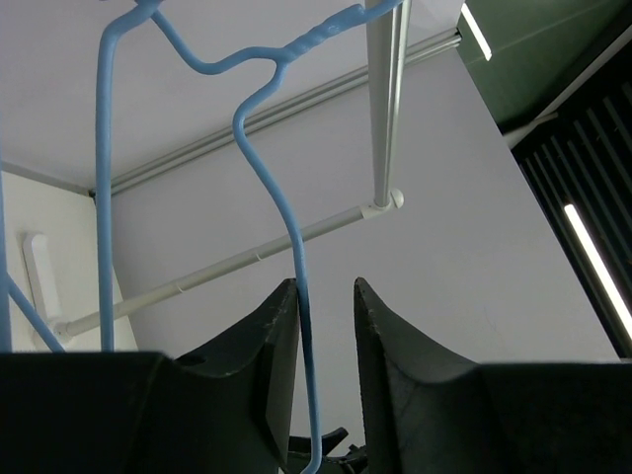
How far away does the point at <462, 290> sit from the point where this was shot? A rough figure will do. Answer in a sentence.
That's 0.82 m.

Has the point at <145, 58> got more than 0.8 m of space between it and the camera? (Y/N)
N.

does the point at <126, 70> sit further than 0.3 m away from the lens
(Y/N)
Y.

